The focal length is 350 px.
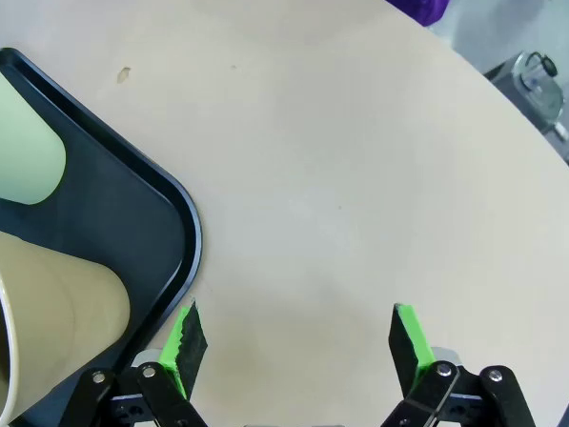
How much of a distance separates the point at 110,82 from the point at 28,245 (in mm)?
188

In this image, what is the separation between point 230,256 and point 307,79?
159mm

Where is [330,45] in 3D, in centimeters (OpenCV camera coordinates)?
(4.1, -15.3, 28.7)

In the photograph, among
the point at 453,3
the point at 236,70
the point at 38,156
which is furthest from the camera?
the point at 453,3

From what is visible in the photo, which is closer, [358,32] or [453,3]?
[358,32]

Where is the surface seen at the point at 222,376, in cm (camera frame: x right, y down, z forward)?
(-4.6, 11.9, 23.1)

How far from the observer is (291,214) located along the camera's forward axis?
0.257 metres

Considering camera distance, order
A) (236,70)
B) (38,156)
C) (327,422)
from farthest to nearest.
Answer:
1. (236,70)
2. (327,422)
3. (38,156)

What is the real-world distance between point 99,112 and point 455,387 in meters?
0.298

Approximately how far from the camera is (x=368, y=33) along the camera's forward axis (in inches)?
11.60

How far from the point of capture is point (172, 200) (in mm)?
245

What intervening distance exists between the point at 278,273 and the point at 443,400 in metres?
0.180

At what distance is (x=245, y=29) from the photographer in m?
0.281

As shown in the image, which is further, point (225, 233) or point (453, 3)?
point (453, 3)

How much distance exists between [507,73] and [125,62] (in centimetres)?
118.6

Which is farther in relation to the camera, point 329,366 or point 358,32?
point 358,32

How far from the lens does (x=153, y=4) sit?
277mm

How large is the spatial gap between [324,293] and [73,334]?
17.4 cm

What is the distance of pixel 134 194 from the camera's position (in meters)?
0.242

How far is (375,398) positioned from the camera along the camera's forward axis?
0.240m

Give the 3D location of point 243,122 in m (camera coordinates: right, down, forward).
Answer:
(-0.032, -0.072, 0.265)

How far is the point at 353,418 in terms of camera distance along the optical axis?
0.235 metres

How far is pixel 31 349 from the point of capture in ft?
0.291
